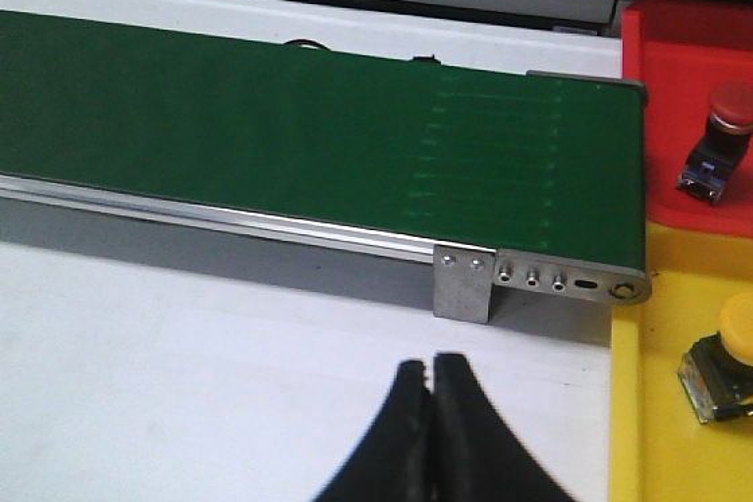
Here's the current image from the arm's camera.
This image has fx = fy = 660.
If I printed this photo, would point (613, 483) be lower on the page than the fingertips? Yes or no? yes
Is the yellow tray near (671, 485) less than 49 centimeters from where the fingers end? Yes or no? yes
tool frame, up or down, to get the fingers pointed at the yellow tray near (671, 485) down
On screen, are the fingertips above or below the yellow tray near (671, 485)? above
